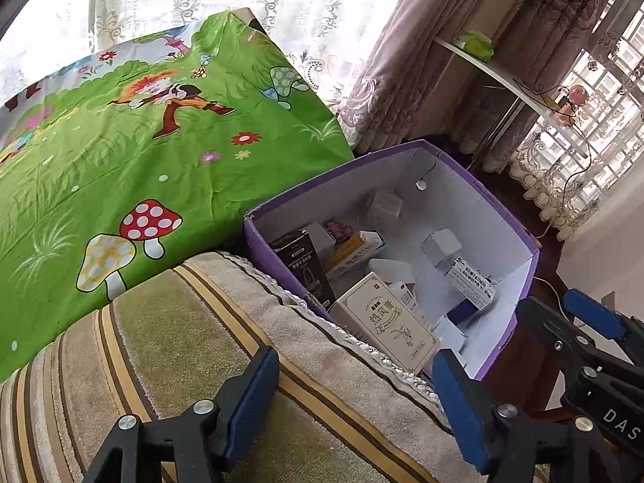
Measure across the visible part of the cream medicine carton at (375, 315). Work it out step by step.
Actual size ~ 9.6 cm
Edge pixels: (348, 290), (426, 362)
Size in the image = sqrt((426 - 348)**2 + (362 - 290)**2) = 106 px
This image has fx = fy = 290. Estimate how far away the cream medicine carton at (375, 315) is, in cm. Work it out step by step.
Distance from the camera = focal length * actual size / size in the image = 290 * 9.6 / 106 = 26.3 cm
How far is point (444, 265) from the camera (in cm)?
41.5
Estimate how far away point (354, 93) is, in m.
0.973
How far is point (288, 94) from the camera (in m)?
0.327
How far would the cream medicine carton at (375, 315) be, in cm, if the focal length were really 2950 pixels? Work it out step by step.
Distance from the camera = focal length * actual size / size in the image = 2950 * 9.6 / 106 = 267.2 cm
